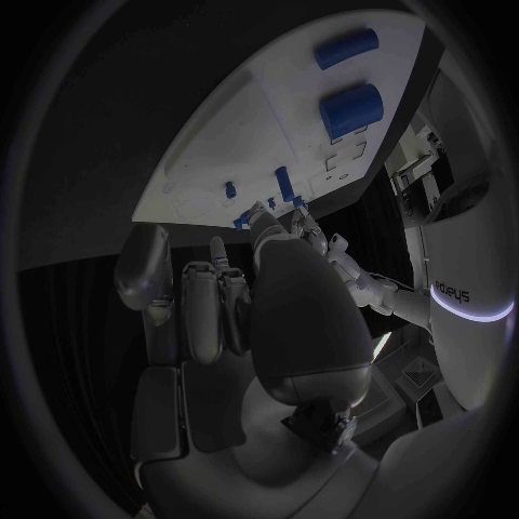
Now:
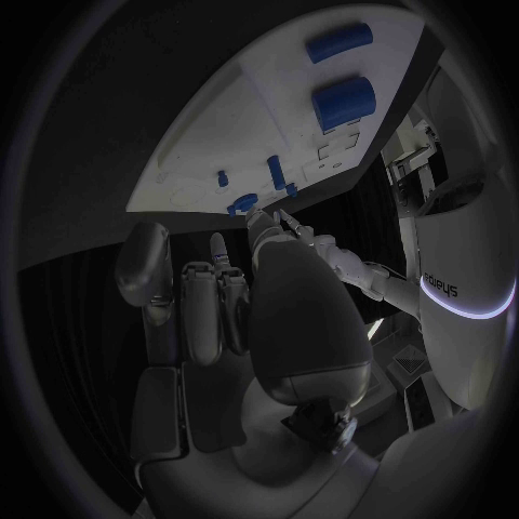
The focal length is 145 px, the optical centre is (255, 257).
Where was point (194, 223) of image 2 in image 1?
[200, 236]
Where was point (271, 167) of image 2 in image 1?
[279, 178]
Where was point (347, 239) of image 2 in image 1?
[354, 253]
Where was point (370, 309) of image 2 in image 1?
[379, 324]
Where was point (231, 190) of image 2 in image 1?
[239, 203]
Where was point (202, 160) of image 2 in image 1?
[210, 170]
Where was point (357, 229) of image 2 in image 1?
[363, 242]
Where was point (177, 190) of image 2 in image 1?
[184, 202]
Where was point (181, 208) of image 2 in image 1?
[187, 220]
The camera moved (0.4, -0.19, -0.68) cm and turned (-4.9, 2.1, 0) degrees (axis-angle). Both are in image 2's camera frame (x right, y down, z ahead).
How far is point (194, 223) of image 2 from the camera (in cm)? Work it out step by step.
Same point in image 1: (200, 236)
Lens distortion: small
With the camera's turn undone = (200, 236) rotated by (4.9, -2.1, 0) degrees = (193, 223)
Parallax in x = 193 - 194 = -1 px, too small to triangulate
Depth by eye ~ 37.2 cm
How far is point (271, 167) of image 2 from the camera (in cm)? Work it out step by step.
Same point in image 1: (279, 178)
Lens distortion: too large to triangulate
Depth by eye ~ 18.1 cm
